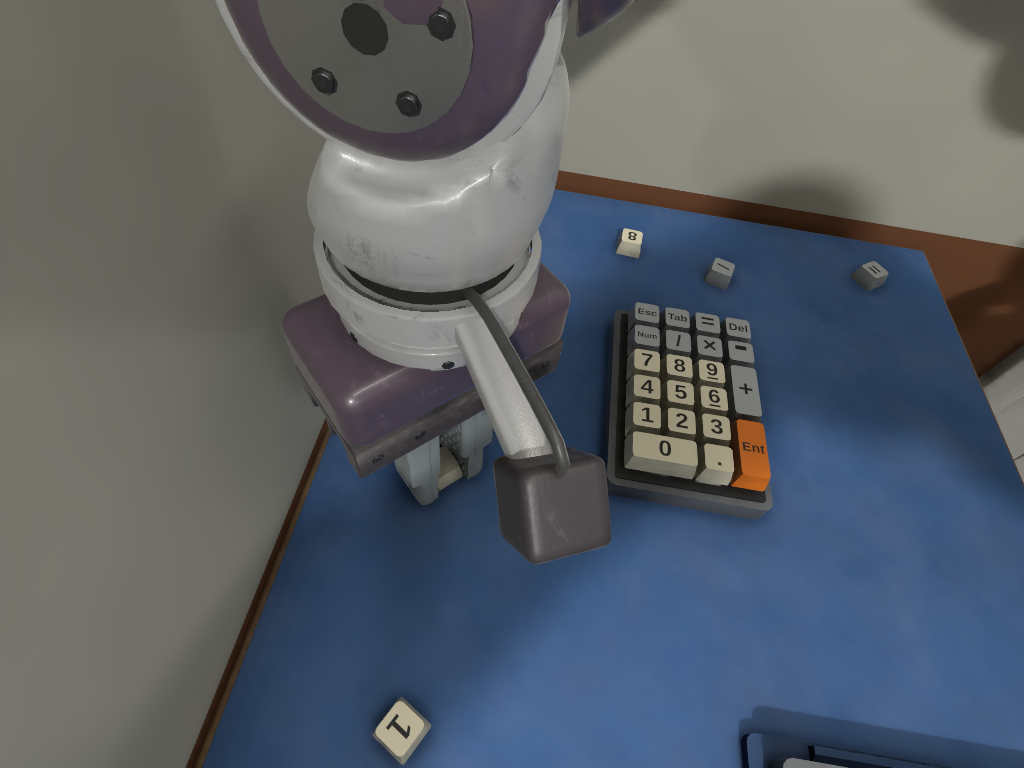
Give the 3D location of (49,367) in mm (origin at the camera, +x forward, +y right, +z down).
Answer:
(125, -104, -4)

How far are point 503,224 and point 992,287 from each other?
583mm

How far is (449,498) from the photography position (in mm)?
297

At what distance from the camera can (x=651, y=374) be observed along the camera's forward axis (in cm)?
32.1

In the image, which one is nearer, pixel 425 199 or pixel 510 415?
pixel 425 199

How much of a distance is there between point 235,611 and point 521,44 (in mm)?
248

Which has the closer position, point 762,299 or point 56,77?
point 56,77

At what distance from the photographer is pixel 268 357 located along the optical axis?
0.233m

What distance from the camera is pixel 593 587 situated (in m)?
0.277

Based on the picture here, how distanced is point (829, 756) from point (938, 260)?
446 mm

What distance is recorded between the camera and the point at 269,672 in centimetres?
24.3

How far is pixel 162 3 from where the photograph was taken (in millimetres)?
141

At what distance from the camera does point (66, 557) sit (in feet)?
0.459

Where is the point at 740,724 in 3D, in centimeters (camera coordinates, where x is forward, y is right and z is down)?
(24.8, 10.2, 15.2)

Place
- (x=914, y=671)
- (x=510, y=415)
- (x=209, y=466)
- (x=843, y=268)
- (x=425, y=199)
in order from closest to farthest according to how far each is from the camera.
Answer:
(x=425, y=199) → (x=510, y=415) → (x=209, y=466) → (x=914, y=671) → (x=843, y=268)

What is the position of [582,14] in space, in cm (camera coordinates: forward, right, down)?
(9.7, 1.2, -6.4)

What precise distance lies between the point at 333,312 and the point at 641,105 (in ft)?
1.114

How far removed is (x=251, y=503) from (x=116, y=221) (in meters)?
0.139

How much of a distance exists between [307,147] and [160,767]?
9.68 inches

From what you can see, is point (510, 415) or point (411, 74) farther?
point (510, 415)

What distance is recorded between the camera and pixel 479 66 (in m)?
0.097

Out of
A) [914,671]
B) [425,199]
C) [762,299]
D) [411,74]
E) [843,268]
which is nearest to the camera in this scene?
[411,74]

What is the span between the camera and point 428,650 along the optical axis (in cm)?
25.4
